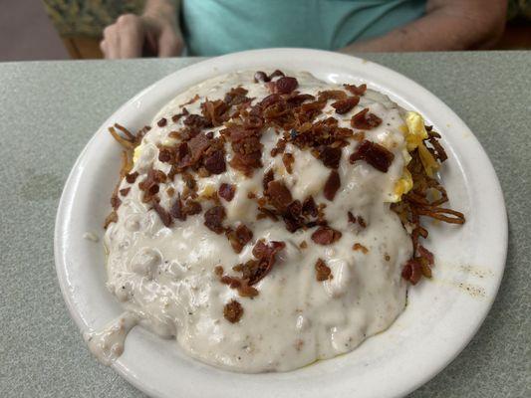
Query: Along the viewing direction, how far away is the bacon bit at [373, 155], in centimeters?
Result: 39.4 centimeters
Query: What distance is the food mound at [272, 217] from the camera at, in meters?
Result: 0.402 meters
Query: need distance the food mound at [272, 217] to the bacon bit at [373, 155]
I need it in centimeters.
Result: 6.4 centimeters
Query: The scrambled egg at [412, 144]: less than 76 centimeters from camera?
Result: yep
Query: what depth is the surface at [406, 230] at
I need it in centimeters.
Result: 40.9 centimeters
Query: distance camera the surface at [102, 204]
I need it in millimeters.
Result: 440 millimeters
